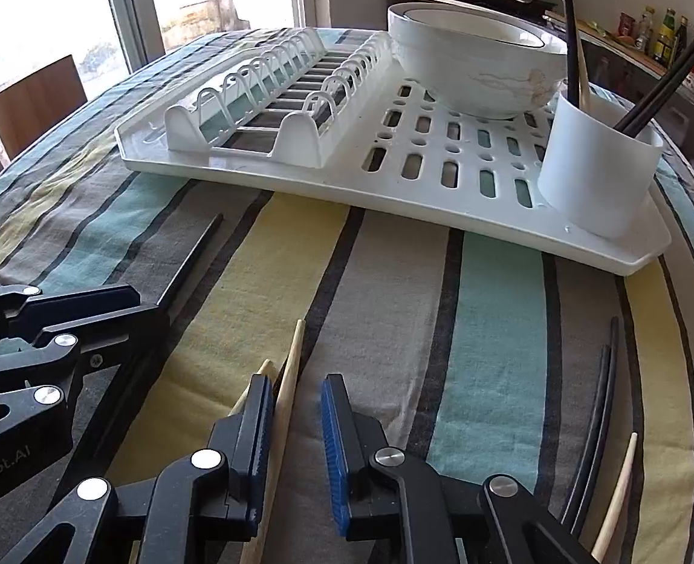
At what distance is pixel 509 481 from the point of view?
6.9 centimetres

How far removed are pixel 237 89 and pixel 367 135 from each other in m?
0.108

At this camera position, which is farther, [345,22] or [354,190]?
[345,22]

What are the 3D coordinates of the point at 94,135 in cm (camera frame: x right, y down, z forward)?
(-23.0, -14.1, 27.0)

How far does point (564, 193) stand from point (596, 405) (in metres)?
0.112

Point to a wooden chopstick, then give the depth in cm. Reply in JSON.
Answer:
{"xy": [293, 366], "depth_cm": 13.4}

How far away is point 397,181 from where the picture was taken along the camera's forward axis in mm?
197

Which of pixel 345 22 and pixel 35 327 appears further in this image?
pixel 345 22

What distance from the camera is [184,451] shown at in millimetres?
111

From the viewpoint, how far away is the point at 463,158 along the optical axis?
22.0 cm

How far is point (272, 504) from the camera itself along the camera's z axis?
102mm

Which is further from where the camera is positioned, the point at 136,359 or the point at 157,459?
the point at 136,359

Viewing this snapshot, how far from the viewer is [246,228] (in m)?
0.182

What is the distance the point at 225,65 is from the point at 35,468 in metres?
0.399

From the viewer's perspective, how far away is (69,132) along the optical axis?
286 millimetres

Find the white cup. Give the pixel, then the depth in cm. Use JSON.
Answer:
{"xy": [598, 178], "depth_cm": 15.4}

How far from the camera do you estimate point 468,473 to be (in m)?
0.110

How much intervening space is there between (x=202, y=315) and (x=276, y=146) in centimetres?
10.6

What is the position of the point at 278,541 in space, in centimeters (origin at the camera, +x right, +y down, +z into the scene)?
(-1.9, 8.1, 9.4)
